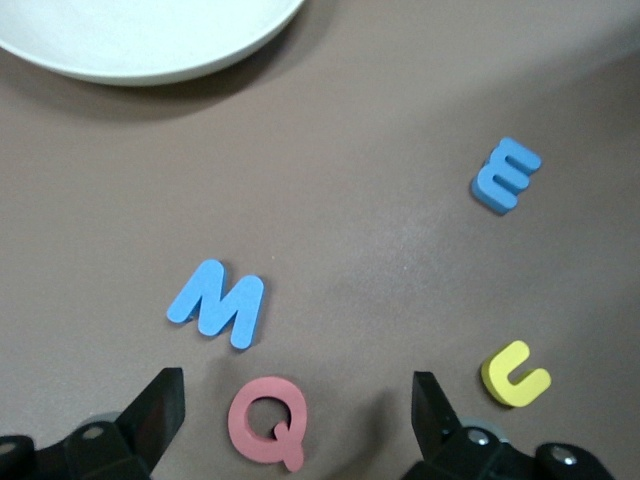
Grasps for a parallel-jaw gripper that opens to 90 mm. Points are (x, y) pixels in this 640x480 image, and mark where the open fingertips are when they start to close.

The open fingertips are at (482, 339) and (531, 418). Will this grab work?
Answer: Yes

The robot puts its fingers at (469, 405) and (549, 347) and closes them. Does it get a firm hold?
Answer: Yes

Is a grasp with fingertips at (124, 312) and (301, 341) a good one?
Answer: Yes

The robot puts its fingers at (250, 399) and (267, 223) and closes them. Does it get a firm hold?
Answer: No

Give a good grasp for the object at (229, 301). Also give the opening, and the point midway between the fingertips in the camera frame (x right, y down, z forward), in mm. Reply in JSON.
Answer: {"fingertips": [[197, 359], [245, 249]], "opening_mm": 53, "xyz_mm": [-45, 26, 174]}

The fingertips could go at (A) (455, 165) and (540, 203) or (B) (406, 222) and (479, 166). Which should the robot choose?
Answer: A

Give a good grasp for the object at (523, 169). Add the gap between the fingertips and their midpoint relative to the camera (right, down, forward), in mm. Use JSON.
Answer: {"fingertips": [[464, 153], [540, 202]], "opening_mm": 46, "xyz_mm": [94, -35, 202]}

